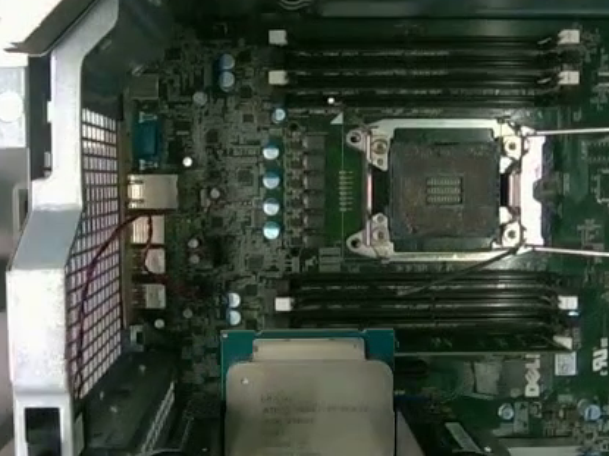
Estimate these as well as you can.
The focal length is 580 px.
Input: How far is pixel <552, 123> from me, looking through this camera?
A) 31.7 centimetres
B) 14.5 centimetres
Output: A) 31.7 centimetres
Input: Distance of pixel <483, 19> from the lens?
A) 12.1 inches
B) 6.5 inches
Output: A) 12.1 inches
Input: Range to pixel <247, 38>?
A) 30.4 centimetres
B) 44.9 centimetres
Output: A) 30.4 centimetres
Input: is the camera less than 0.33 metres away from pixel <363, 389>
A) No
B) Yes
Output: B) Yes
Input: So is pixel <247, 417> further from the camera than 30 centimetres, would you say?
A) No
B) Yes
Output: A) No
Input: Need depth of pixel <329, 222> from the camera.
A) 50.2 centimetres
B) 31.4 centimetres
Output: B) 31.4 centimetres
